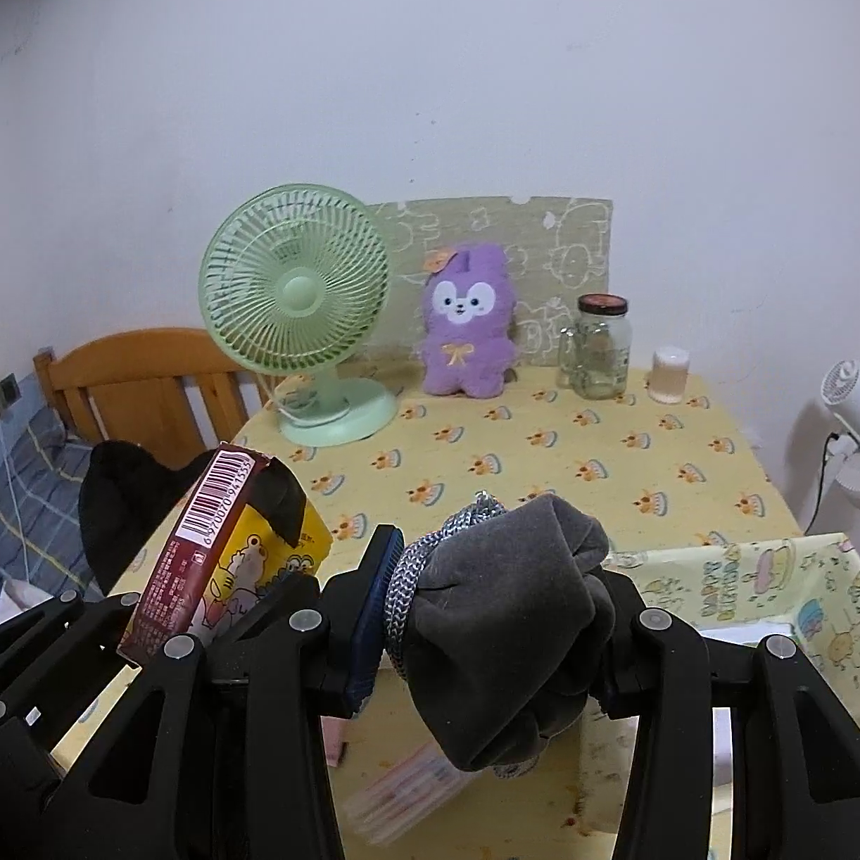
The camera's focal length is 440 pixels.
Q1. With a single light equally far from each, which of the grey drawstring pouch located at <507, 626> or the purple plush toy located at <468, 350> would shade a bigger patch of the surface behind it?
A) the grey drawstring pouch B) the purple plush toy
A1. B

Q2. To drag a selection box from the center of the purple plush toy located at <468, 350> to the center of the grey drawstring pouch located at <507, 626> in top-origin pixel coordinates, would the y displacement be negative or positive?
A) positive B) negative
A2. A

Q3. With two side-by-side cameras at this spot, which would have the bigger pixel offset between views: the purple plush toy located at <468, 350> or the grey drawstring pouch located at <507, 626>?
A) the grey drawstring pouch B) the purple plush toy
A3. A

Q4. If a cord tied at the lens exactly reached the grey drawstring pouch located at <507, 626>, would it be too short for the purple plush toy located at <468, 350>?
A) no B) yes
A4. B

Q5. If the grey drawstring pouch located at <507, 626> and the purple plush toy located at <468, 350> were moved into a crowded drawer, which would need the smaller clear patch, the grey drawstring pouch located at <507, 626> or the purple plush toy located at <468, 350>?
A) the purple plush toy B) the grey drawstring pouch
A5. B

